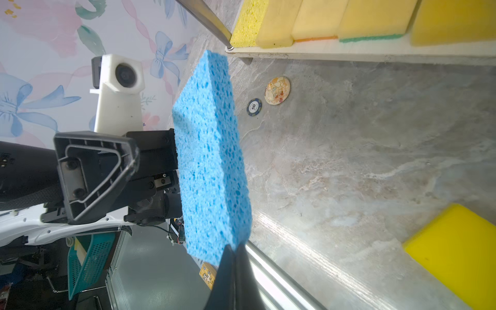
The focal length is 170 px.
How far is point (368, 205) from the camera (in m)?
0.246
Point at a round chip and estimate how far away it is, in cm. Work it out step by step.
Pixel: (254, 107)
Opposite edges: (250, 115), (258, 98)
Span in pixels = √((258 − 250)² + (115 − 98)²) = 19 px
Physical span ≈ 4.1 cm
Distance from the camera = focal length × physical span / span in pixels = 170 × 4.1 / 19 = 36.7 cm
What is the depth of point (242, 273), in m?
0.071
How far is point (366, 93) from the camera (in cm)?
26.9
